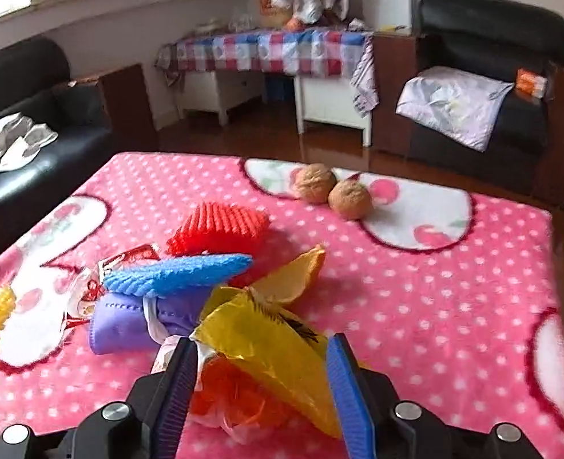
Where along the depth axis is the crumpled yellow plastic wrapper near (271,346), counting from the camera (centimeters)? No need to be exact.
14 centimeters or so.
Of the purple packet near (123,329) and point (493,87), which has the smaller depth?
The purple packet near (123,329).
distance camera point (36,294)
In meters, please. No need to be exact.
0.25 meters, roughly.
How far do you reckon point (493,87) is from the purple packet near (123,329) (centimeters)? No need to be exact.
About 148 centimeters, straight-line.
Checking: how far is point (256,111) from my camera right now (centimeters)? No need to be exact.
Roughly 215 centimeters from the viewpoint.
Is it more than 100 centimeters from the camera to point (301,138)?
yep
